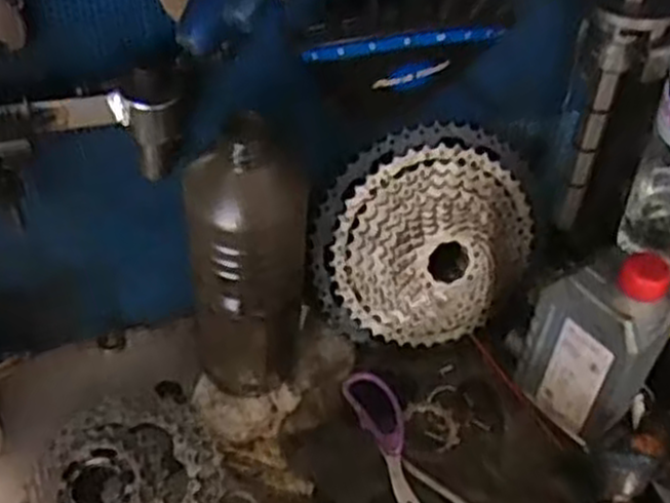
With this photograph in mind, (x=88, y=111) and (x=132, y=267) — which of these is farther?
(x=132, y=267)

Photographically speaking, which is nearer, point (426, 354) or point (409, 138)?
point (409, 138)

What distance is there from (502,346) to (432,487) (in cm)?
14.2

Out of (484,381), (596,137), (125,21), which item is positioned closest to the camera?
(125,21)

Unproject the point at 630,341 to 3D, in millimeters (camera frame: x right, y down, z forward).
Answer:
(192, 58, 525)

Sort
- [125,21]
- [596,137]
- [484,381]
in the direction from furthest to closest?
[484,381]
[596,137]
[125,21]

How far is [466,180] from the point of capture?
2.041 feet

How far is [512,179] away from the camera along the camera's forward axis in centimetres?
63.8

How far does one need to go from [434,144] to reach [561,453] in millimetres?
253

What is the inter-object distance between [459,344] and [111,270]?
0.930 feet

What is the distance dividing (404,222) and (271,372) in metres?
0.150

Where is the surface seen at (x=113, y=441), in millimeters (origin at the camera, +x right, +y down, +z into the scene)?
(-153, 132, 572)

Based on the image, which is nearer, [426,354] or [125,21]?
[125,21]

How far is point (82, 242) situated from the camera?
1.952 ft

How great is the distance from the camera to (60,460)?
574 mm

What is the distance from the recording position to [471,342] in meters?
0.674

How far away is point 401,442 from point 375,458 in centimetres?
2.3

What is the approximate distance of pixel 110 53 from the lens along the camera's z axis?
0.461 metres

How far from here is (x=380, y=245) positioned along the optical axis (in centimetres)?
61.8

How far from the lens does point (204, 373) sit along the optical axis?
0.652m

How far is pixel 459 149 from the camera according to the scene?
2.029ft

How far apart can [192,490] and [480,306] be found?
26.5 centimetres

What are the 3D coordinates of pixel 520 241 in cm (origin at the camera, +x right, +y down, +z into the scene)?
(15.0, -0.8, 65.7)
